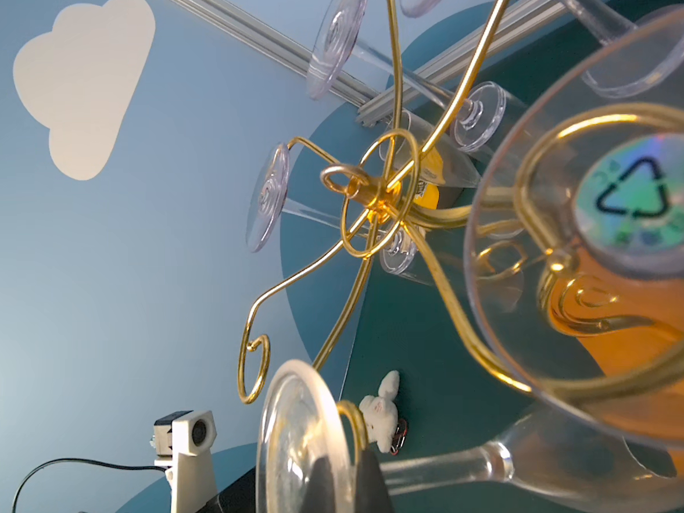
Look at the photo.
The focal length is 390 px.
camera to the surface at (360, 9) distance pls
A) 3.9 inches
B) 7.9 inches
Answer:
B
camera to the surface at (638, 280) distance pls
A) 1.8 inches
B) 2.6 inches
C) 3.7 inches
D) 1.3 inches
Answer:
B
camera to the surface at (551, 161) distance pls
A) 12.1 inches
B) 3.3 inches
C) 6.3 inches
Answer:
B
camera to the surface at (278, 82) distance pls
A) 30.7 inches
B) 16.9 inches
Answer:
A
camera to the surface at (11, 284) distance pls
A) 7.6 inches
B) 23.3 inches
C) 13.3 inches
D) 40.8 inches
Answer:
B
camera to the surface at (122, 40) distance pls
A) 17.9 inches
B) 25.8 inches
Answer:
B
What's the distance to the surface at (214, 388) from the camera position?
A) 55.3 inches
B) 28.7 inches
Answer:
B
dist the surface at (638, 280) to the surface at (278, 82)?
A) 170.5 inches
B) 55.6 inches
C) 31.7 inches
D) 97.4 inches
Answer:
C
